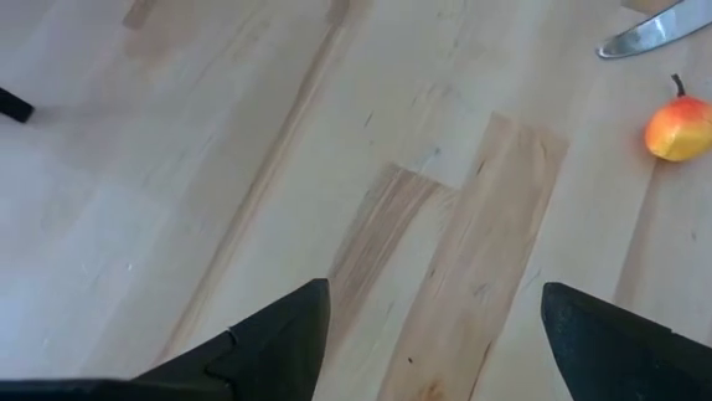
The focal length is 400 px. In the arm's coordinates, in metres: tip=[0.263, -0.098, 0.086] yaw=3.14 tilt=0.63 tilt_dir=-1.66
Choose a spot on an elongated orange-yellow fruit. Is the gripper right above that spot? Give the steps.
Elongated orange-yellow fruit: at (685, 126)
Going straight down, the gripper lands at: (411, 315)
Gap right in the picture ≈ 0.124 m
Gap up in the picture ≈ 0.082 m
Picture right, in the arm's axes = (cos(yaw), sin(yaw)) = (cos(3.14), sin(3.14)) = (-1.000, 0.002)
Picture up, in the arm's axes = (-sin(yaw), cos(yaw)) = (-0.002, -1.000)
Move = gap right · picture right + gap up · picture up = 0.124 · (-1.000, 0.002) + 0.082 · (-0.002, -1.000) = (-0.124, -0.082) m
New position = tip + move = (0.263, -0.098) + (-0.124, -0.082) = (0.139, -0.180) m
Distance to move = √((-0.124)² + (-0.082)²) = 0.149 m
Lined up (within 0.02 m)? 0.149 ≥ 0.02, so no
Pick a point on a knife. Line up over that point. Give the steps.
Knife: at (667, 31)
Going straight down, the gripper lands at: (411, 315)
Gap right in the picture ≈ 0.144 m
Gap up in the picture ≈ 0.153 m
Picture right, in the arm's axes = (cos(yaw), sin(yaw)) = (cos(3.14), sin(3.14)) = (-1.000, 0.002)
Picture up, in the arm's axes = (-sin(yaw), cos(yaw)) = (-0.002, -1.000)
Move = gap right · picture right + gap up · picture up = 0.144 · (-1.000, 0.002) + 0.153 · (-0.002, -1.000) = (-0.144, -0.153) m
New position = tip + move = (0.263, -0.098) + (-0.144, -0.153) = (0.119, -0.251) m
Distance to move = √((-0.144)² + (-0.153)²) = 0.210 m
Lined up already (within 0.02 m)? 0.210 ≥ 0.02, so no
